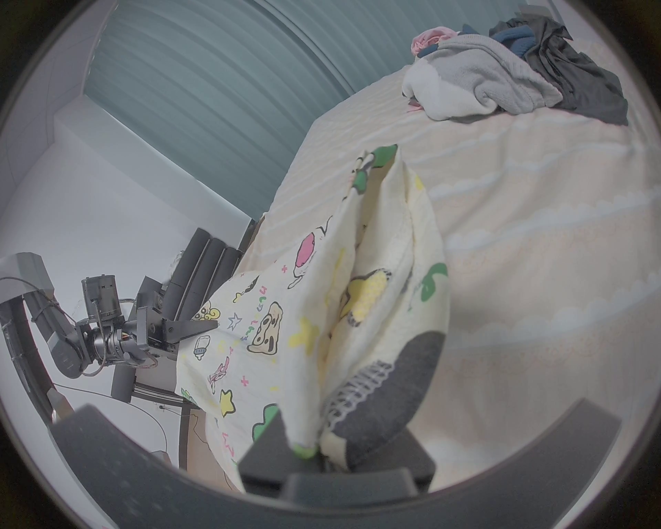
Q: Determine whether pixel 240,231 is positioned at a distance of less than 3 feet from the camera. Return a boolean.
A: False
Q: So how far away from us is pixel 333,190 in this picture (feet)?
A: It's roughly 1.0 feet from the lens.
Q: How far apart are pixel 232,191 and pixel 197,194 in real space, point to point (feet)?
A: Roughly 1.2 feet in a straight line.
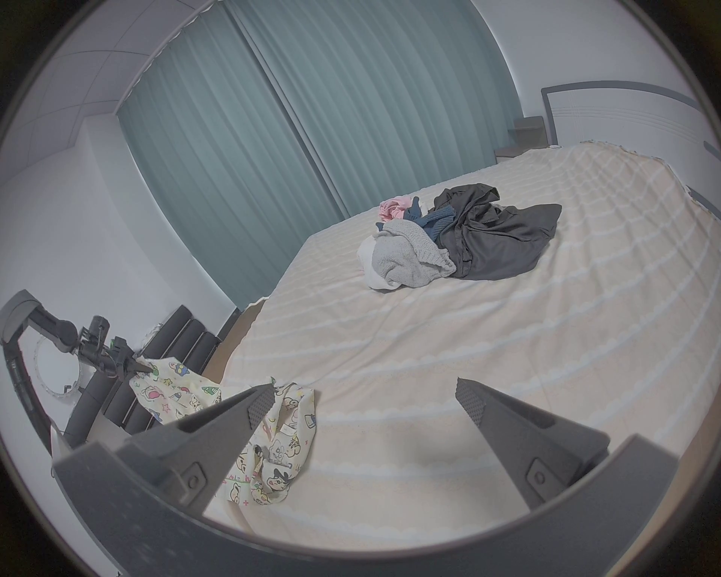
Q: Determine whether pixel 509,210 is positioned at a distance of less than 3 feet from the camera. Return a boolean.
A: True
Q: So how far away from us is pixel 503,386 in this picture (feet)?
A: It's roughly 0.7 feet from the lens.
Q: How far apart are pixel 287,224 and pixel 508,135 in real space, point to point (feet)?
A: Roughly 6.7 feet in a straight line.
